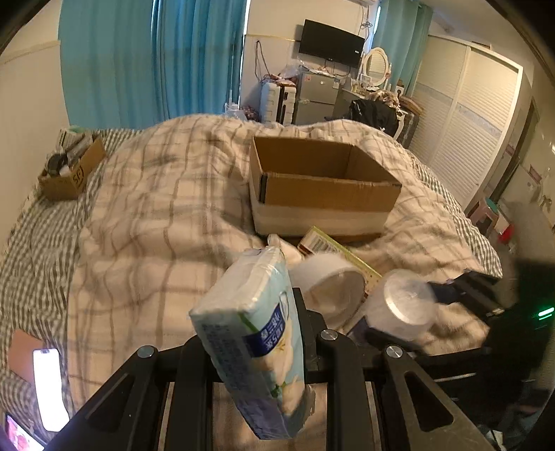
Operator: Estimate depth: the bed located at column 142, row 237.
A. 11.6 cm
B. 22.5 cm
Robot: B
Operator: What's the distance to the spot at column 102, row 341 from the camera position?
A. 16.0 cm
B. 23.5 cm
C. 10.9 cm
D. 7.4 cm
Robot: A
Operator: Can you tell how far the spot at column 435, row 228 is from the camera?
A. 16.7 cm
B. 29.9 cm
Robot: B
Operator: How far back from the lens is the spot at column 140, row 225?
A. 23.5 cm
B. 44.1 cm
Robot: A
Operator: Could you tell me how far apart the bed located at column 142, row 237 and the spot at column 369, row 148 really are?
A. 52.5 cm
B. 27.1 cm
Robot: A
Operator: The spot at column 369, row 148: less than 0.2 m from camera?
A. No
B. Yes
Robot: A
